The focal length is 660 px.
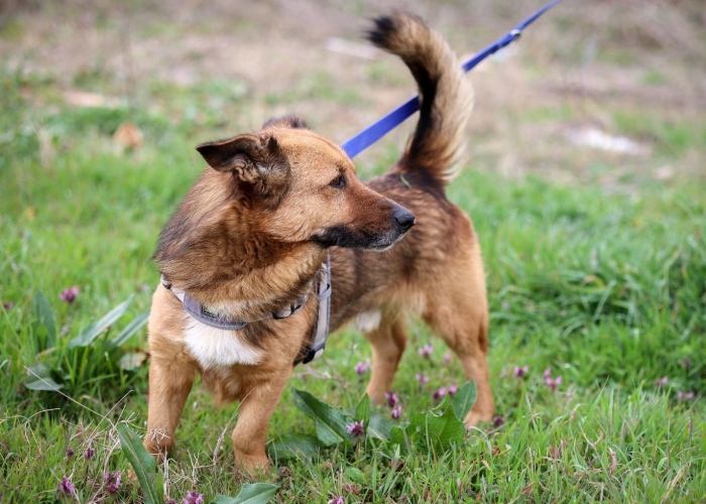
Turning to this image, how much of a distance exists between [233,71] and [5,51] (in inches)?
117

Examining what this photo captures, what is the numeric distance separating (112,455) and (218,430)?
53 centimetres

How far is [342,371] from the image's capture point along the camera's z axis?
3910mm

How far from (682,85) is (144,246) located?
9065 mm

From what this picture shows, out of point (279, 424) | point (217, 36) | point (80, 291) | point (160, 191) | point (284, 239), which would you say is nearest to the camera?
point (284, 239)

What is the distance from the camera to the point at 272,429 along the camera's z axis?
3174 mm

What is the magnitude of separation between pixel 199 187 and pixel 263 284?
19.4 inches

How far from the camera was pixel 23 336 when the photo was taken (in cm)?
327

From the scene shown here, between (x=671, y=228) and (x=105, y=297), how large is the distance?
429 centimetres

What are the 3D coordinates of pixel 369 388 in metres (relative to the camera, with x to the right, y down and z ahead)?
(0.10, 0.80, 3.86)

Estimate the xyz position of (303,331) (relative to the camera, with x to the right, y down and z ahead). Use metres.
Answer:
(-0.22, 0.34, 2.88)

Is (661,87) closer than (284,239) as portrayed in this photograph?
No

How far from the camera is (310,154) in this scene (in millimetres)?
2723

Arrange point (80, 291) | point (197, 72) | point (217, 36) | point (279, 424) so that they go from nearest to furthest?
point (279, 424), point (80, 291), point (197, 72), point (217, 36)

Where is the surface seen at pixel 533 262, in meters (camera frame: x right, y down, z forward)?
(1.32, 0.08, 4.84)

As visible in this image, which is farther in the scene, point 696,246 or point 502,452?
point 696,246

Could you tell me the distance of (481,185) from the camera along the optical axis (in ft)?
21.1

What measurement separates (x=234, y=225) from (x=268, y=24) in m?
10.5

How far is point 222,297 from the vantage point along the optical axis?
8.73ft

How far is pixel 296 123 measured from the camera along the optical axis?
3.23 meters

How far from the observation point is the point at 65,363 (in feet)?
10.6

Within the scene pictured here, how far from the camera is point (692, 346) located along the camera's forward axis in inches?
157

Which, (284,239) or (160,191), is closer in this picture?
(284,239)
